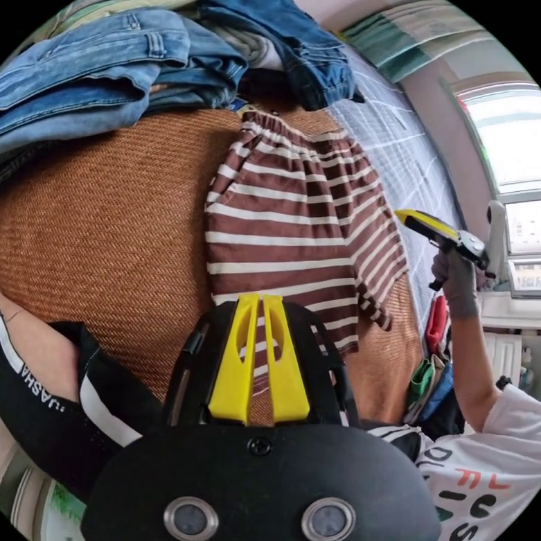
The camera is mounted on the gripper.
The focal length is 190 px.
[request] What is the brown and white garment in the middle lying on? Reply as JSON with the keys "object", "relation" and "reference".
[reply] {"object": "brown and white garment", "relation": "on", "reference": "woven brown mat"}
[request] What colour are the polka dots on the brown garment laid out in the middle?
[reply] It has no polka dots; it has white stripes.
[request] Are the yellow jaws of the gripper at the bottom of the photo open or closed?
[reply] Closed or nearly closed
[request] Which is closest to the camera between the woven brown mat at x=102, y=249 and the point at x=307, y=183?
[reply] woven brown mat at x=102, y=249
